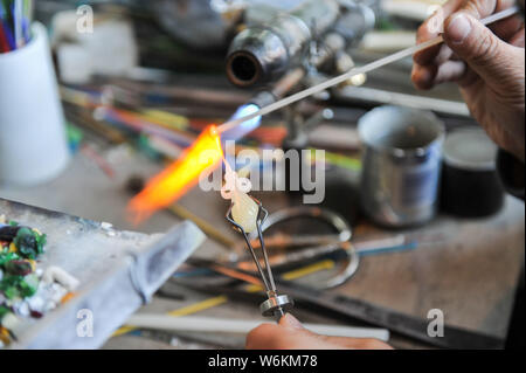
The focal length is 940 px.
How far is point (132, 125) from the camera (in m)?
0.949
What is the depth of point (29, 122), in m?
0.850
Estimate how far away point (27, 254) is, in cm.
57.0
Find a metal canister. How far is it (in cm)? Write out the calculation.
Position in the image: (400, 165)
Edge pixels: (400, 227), (401, 108)
Apparent size = √((401 − 400)² + (227 − 108)²) = 119 px
Real size ≈ 10.3 cm
Distance from the camera = focal length × real size / apparent size = 940 × 10.3 / 119 = 81.4 cm
